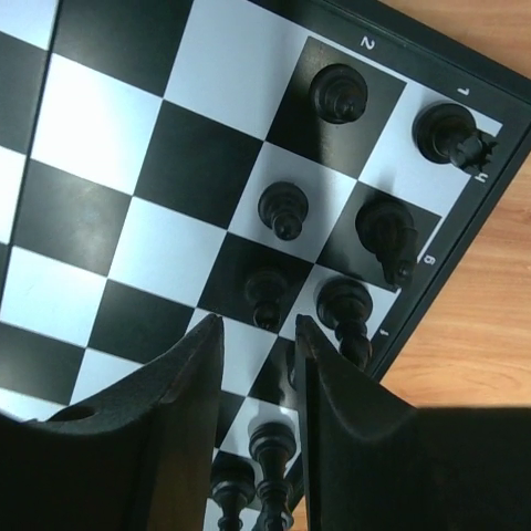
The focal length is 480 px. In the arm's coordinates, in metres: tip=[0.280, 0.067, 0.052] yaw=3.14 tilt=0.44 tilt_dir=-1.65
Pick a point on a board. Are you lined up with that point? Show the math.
Board: at (59, 138)
Spot straight below the gripper: (258, 312)
Error right in the image ≈ -0.059 m
Error up in the image ≈ 0.055 m
Image right, in the arm's axes = (cos(yaw), sin(yaw)) = (cos(3.14), sin(3.14)) = (-1.000, 0.002)
Image up, in the arm's axes = (-sin(yaw), cos(yaw)) = (-0.002, -1.000)
Move = error right · image right + error up · image up = -0.059 · (-1.000, 0.002) + 0.055 · (-0.002, -1.000) = (0.059, -0.055) m
Target = tip + move = (0.280, 0.067) + (0.059, -0.055) = (0.339, 0.012) m
Length of the move = √(0.059² + (-0.055)²) = 0.081 m
Lined up (within 0.02 m)? 0.081 ≥ 0.02, so no
